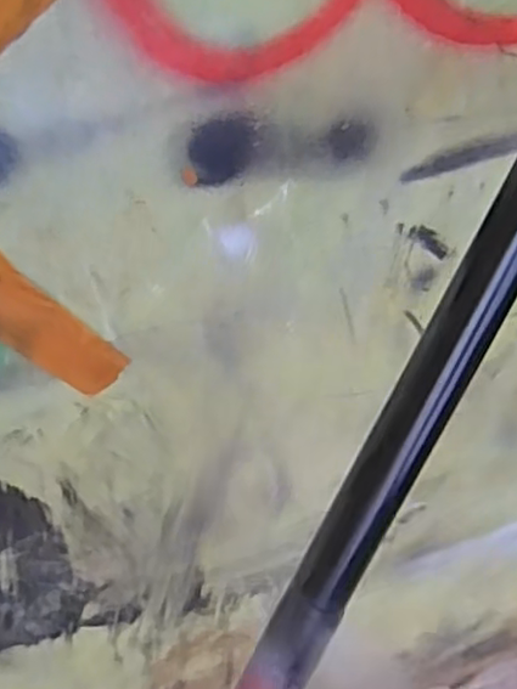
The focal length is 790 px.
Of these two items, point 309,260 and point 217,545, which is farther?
point 217,545

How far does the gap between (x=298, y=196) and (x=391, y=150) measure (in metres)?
0.065

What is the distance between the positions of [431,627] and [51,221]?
2.980 feet

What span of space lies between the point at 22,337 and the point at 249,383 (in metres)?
0.179

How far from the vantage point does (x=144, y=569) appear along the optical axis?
76.5cm

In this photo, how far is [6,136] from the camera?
41.7 centimetres

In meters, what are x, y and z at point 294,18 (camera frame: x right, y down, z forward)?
(0.019, -0.172, 0.415)

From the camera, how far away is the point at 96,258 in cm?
48.9

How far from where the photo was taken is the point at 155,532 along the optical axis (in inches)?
28.51

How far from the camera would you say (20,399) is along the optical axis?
0.553 meters

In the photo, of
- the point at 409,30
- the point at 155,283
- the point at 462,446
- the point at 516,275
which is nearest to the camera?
the point at 516,275

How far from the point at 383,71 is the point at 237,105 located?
0.089m

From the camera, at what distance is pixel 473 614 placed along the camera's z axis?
1154 millimetres

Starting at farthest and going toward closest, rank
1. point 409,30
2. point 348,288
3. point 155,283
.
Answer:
point 348,288, point 155,283, point 409,30

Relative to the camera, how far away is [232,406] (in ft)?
2.045

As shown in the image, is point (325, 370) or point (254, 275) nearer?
point (254, 275)

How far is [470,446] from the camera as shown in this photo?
788 mm

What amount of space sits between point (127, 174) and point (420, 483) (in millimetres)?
515

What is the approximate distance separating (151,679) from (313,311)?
59.3 cm

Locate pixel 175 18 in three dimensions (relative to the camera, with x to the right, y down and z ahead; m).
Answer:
(-0.042, -0.166, 0.399)

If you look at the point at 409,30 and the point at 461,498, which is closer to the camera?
the point at 409,30

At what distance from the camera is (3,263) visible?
469 mm

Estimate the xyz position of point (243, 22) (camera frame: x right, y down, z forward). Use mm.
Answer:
(-8, -168, 409)
